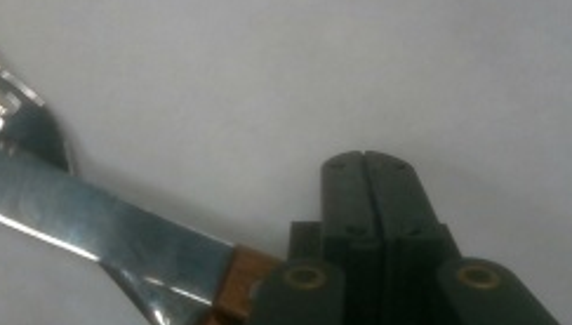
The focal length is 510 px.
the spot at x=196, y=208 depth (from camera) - 116 millimeters
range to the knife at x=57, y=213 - 96 millimeters
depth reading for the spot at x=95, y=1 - 126 millimeters
